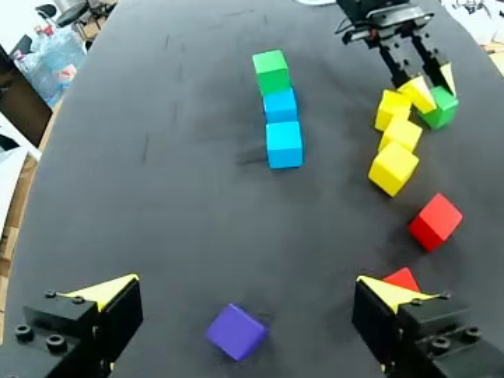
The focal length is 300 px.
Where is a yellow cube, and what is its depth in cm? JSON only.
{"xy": [392, 167], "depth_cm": 22.2}
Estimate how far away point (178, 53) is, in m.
0.410
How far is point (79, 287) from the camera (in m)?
0.242
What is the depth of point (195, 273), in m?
0.235
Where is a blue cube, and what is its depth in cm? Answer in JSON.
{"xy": [283, 135], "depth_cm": 25.8}
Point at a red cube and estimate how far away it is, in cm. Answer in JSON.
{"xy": [438, 219], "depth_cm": 19.1}
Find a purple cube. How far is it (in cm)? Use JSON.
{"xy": [234, 331], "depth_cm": 18.0}
